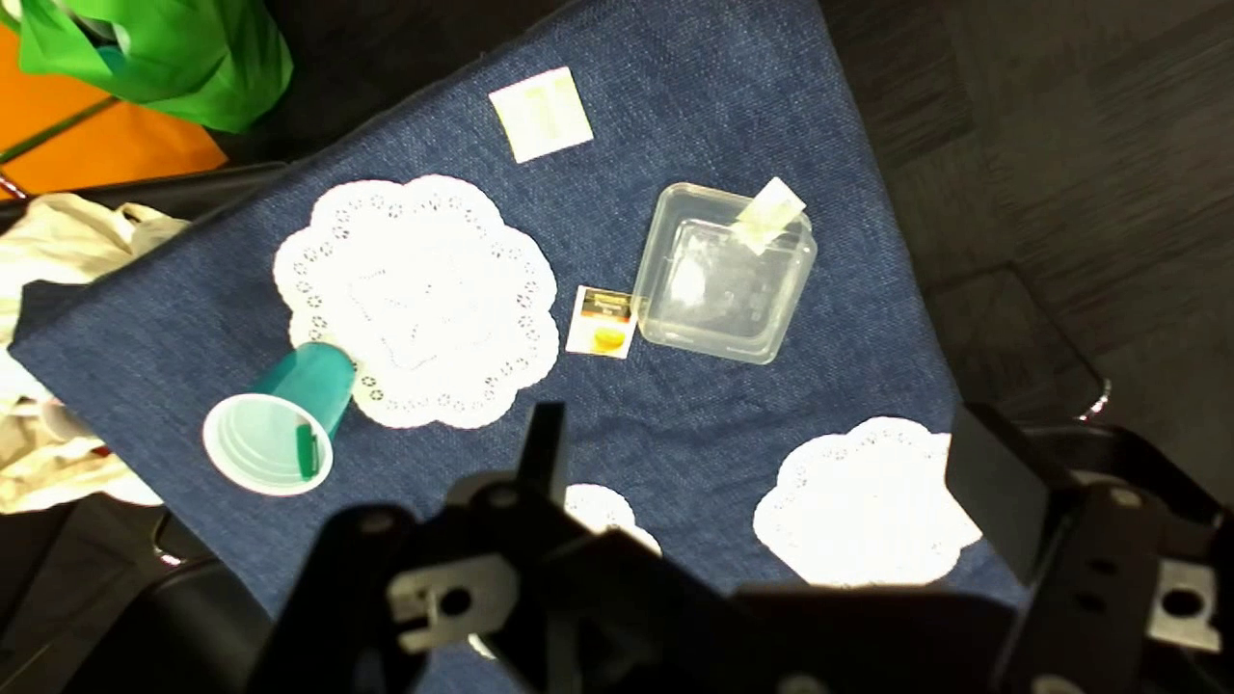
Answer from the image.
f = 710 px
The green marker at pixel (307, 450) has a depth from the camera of 59.9 cm.
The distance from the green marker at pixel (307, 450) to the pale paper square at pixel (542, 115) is 34.2 cm.
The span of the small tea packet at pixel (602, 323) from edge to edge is 5.9 cm.
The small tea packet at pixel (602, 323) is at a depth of 65.1 cm.
